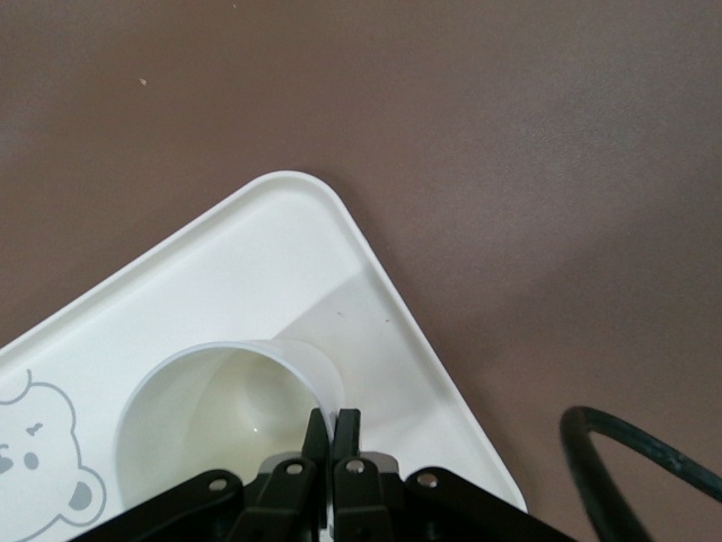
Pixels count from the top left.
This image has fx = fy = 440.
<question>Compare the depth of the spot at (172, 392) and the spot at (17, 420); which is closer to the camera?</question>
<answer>The spot at (172, 392)</answer>
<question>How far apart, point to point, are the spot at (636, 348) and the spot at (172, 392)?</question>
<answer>8.3 inches</answer>
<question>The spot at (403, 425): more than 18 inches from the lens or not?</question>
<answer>Nope</answer>
